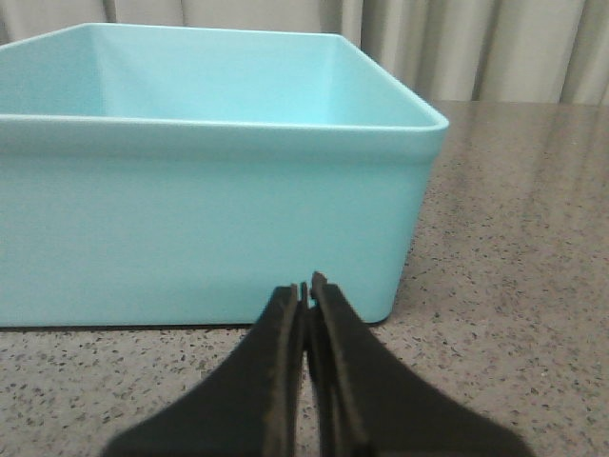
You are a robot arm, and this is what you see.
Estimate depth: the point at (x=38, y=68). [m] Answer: 0.334 m
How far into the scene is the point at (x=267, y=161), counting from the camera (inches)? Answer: 7.0 in
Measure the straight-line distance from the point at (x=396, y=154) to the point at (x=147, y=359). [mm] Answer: 136 mm
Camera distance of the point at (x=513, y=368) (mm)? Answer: 210 mm
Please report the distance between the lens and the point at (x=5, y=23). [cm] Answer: 60.9 cm
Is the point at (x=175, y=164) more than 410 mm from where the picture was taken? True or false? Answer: false
